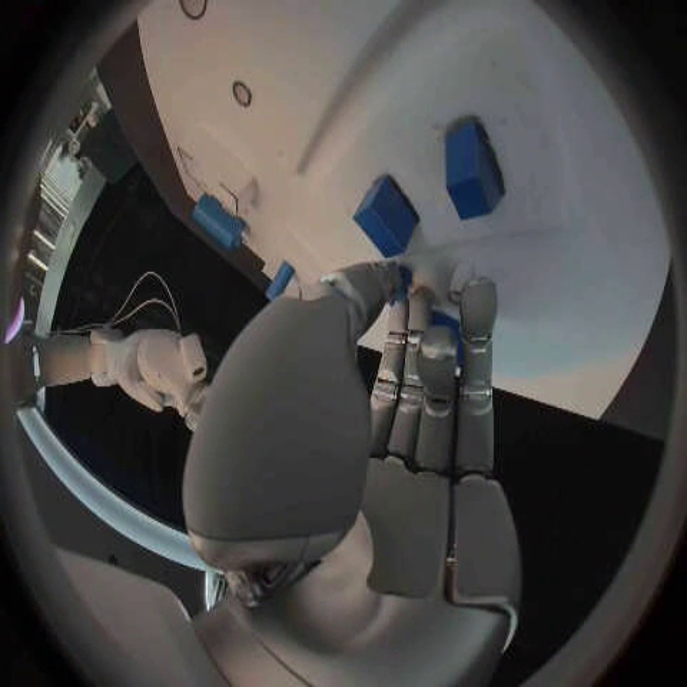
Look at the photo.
Under 9 cm from the camera, pixel (254, 228)?
no

I want to know how far pixel (444, 203) is from the camera. (in cm) Leave out the unit.
5.9

In this picture, how far from the camera is pixel (235, 186)? (in cm) Leave out the unit.
11.3

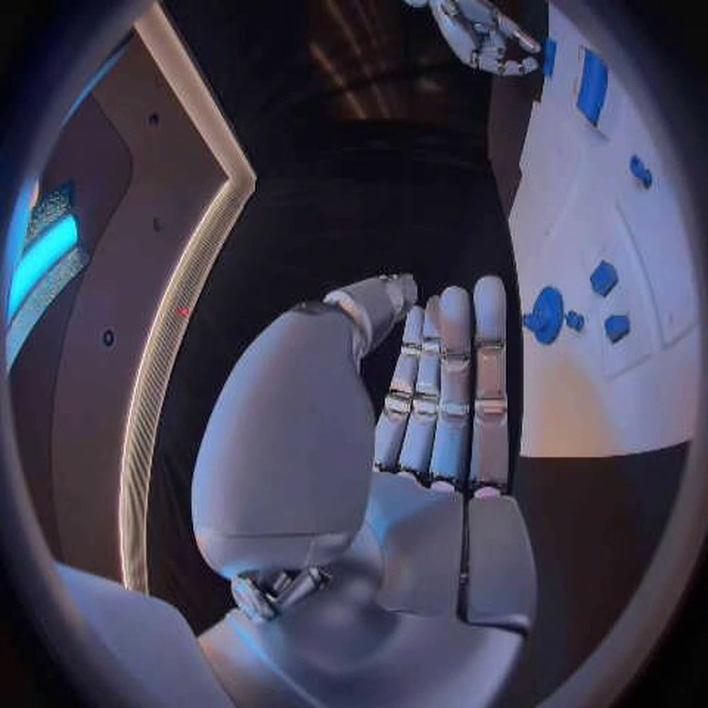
Under 130 cm from the camera, pixel (360, 242)?
yes

I want to know how far pixel (310, 273) is from the camera. (in cm) Leave out the unit.
88.4

In this picture, how far from the camera is pixel (462, 183)? (in cm) Leave out the unit.
77.5

